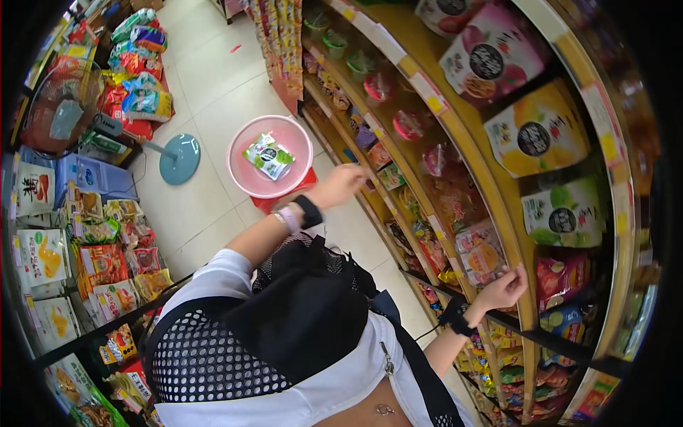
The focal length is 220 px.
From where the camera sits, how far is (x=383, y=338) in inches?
7.50

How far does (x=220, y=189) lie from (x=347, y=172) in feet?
3.62

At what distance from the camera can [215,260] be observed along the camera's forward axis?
0.28 m

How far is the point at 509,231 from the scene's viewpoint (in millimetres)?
327

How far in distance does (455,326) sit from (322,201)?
0.38 metres

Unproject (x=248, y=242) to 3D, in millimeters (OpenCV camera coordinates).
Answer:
(-142, 52, 343)

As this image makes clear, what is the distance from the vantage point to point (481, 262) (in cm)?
51.8

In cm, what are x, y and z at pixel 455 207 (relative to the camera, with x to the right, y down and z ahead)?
(33.9, -0.9, 54.4)

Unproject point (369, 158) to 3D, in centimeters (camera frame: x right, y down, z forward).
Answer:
(14.3, -20.8, 84.7)

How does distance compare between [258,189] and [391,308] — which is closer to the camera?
[391,308]

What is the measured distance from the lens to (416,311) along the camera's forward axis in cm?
130.9

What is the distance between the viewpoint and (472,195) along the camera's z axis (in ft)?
1.74

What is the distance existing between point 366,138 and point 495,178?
0.53 metres

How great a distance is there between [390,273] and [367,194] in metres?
0.55

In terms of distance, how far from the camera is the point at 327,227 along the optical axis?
1297 millimetres

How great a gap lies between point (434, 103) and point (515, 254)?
352 millimetres

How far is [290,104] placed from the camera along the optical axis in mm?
1176

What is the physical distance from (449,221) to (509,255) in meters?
0.24

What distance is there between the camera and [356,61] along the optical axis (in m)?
0.51

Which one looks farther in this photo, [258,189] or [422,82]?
[258,189]

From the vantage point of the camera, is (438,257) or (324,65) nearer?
(324,65)

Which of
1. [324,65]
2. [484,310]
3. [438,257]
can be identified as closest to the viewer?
[484,310]

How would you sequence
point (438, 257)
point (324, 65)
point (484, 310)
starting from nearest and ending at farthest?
point (484, 310), point (324, 65), point (438, 257)
